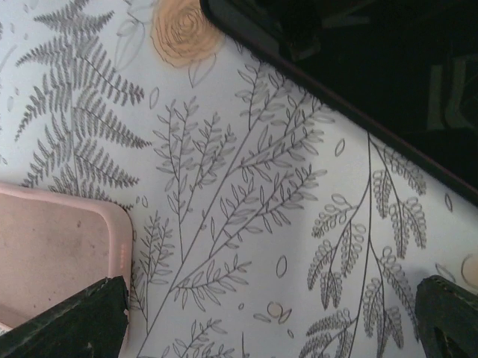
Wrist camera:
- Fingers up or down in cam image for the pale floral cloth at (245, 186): up
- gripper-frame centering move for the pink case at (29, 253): left 13.0 centimetres, down 3.9 centimetres
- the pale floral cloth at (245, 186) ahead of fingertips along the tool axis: 3.8 centimetres
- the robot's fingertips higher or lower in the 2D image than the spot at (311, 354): higher
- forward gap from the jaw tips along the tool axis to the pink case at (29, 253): 6.6 centimetres
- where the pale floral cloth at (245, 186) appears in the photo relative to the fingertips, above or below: above
